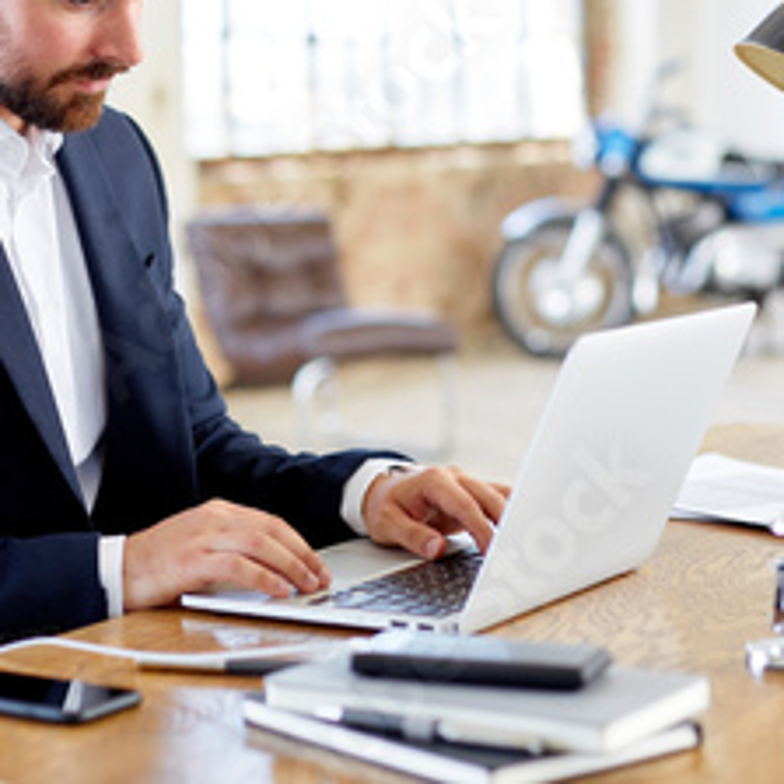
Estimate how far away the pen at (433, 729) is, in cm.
110.0
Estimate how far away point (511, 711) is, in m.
1.110
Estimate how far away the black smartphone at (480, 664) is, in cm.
114.6
